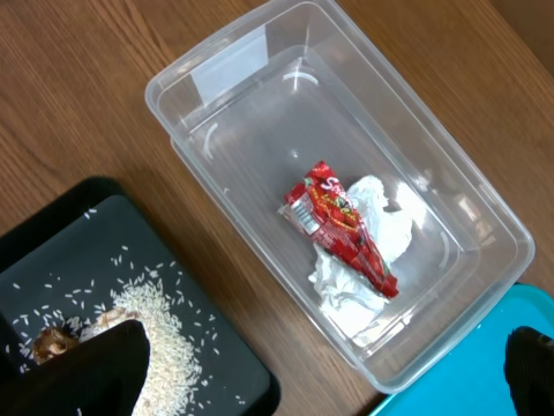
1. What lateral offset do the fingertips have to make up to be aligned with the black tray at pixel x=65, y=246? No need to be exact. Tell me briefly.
26 cm to the left, more or less.
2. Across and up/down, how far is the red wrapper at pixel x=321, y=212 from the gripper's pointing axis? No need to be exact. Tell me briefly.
It's 1 cm to the left and 8 cm down.
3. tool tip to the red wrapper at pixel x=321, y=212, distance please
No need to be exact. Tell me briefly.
About 24 cm straight-line.
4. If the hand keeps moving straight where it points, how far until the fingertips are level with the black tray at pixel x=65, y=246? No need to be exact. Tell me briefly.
About 24 cm along the axis.
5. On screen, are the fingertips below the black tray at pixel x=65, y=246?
Yes.
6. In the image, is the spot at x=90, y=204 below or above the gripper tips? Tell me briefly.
In the image, the spot at x=90, y=204 is above the gripper tips.
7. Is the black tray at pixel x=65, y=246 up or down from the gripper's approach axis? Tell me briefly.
Go down.
